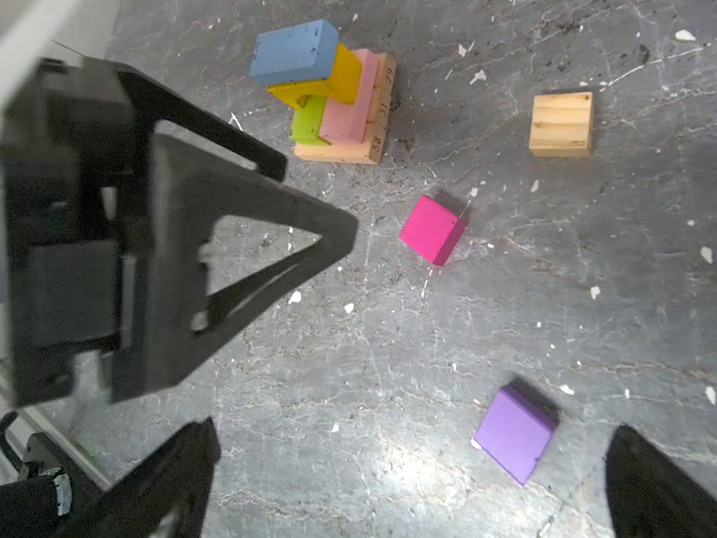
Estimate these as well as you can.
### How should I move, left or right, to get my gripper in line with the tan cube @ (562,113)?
For the tan cube @ (562,113), it's right.

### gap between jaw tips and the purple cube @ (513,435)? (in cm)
12.6 cm in a straight line.

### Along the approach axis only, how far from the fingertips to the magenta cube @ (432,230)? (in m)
That'd be 0.149 m.

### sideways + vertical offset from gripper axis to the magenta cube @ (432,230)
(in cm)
Move 1.5 cm right and 3.2 cm down.

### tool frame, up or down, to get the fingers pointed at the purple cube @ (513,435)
It's down in the gripper's frame.

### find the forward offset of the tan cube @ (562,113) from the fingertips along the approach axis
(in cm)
Still 15.3 cm.

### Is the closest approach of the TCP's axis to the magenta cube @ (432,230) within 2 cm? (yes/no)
No

